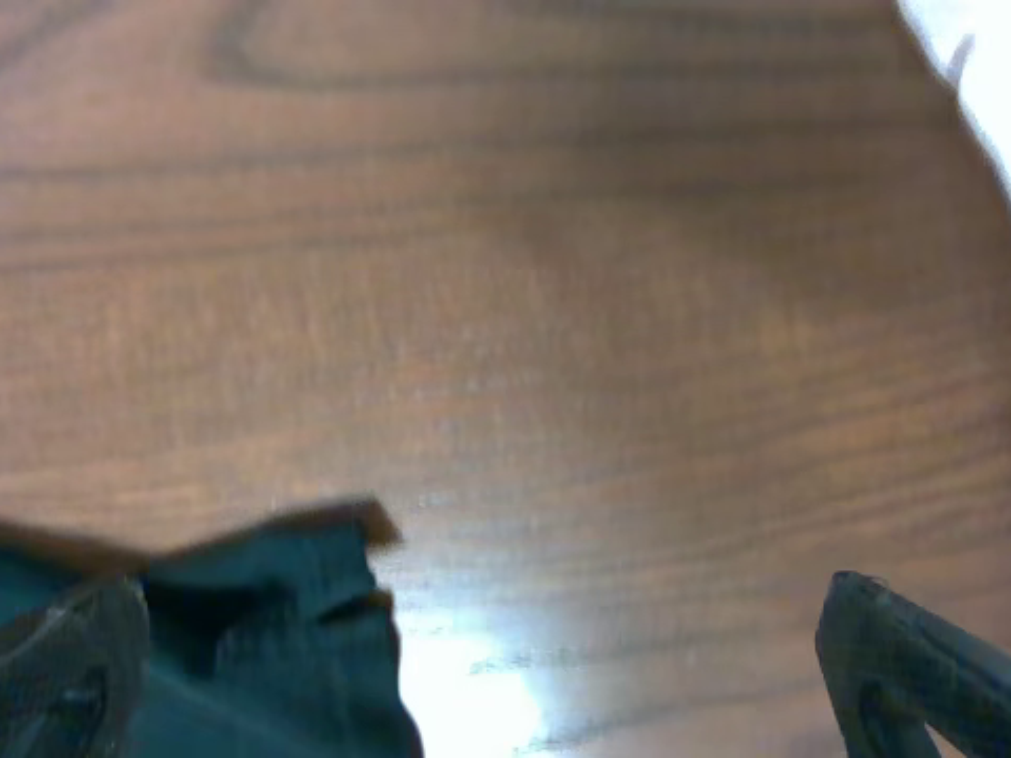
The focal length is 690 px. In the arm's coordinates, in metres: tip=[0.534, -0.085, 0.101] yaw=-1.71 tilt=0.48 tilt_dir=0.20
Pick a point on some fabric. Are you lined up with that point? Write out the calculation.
Fabric: pixel (272, 660)
Spot straight below the gripper: (545, 503)
Offset right in the picture ≈ -0.086 m
Offset up in the picture ≈ -0.054 m
Picture right, in the arm's axes = (cos(yaw), sin(yaw)) = (cos(-1.71), sin(-1.71)) = (-0.139, -0.990)
Picture up, in the arm's axes = (-sin(yaw), cos(yaw)) = (0.990, -0.139)
Move = offset right · picture right + offset up · picture up = -0.086 · (-0.139, -0.990) + (-0.054) · (0.990, -0.139) = (-0.042, 0.093) m
Target = tip + move = (0.534, -0.085) + (-0.042, 0.093) = (0.492, 0.008) m
Length of the move = √((-0.042)² + 0.093²) = 0.102 m
Lined up (within 0.02 m)? 0.102 ≥ 0.02, so no
